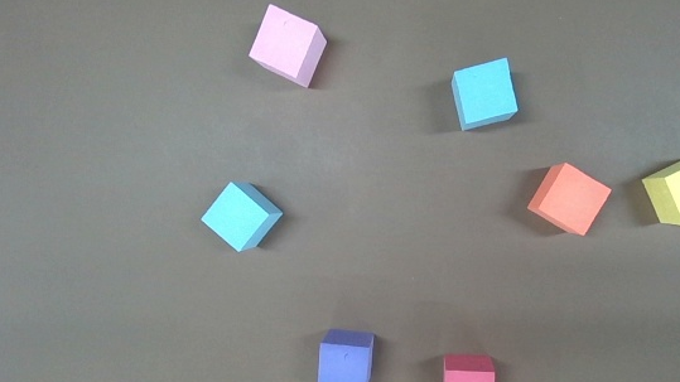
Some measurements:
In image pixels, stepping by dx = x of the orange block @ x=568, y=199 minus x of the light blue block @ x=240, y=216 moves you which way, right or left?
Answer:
right
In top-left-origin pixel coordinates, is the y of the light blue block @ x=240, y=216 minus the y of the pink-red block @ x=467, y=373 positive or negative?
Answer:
negative
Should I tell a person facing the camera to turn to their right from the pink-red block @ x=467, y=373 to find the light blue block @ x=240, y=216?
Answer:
yes
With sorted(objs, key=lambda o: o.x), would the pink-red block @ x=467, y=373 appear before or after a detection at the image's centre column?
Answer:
after
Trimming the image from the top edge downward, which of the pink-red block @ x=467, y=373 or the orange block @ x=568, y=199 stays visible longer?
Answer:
the pink-red block
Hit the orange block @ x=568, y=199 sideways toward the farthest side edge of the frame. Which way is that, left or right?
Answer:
left
